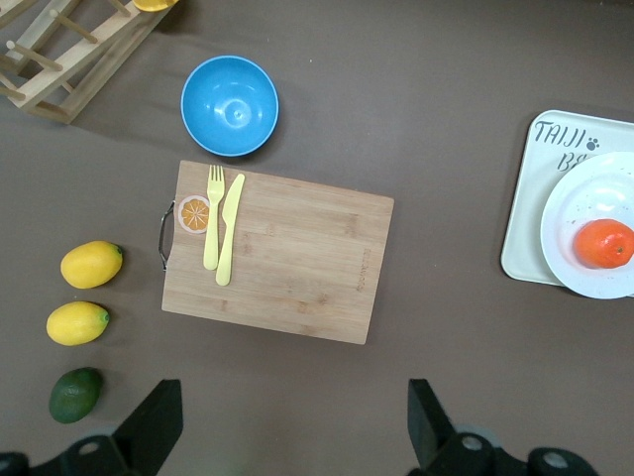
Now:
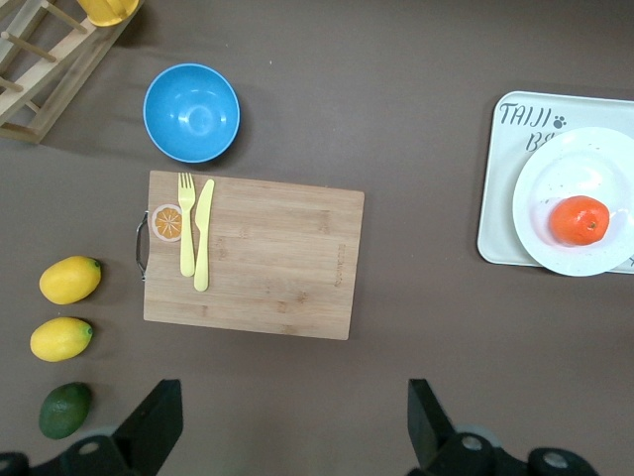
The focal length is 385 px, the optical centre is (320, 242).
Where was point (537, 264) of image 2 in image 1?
[559, 283]
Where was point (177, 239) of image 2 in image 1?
[203, 231]
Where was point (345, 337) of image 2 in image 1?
[362, 342]
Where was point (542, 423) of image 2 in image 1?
[549, 441]
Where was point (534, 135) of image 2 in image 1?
[566, 155]
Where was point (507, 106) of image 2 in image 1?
[543, 124]
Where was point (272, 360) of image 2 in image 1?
[287, 359]
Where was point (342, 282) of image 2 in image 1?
[364, 286]
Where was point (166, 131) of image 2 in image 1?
[201, 122]
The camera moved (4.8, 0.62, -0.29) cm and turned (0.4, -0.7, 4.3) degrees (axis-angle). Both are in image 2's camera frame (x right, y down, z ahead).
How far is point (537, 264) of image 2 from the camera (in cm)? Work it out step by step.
In image 1: (559, 283)
Lens distortion: small
With the camera's turn undone = (559, 283) rotated by (-0.4, 0.7, -4.3) degrees = (568, 268)
Shift in x = 568 - 537 = 31 px
Pixels from centre = 568 - 320 = 248 px
Depth = (focal length * move right - pixels from centre * move ahead) / shift = (385 * 4.8 - 248 * (-0.29)) / 31 = (1848 - (-71.92)) / 31 = 1919.92 / 31 = 61.9 cm
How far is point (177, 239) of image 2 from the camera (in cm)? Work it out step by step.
In image 1: (203, 231)
Lens distortion: small
With the camera's turn undone = (203, 231) rotated by (-0.4, 0.7, -4.3) degrees = (208, 242)
Shift in x = 208 - 177 = 31 px
Pixels from centre = 208 - 320 = -112 px
Depth = (focal length * move right - pixels from centre * move ahead) / shift = (385 * 4.8 - (-112) * (-0.29)) / 31 = (1848 - 32.48) / 31 = 1815.52 / 31 = 58.6 cm
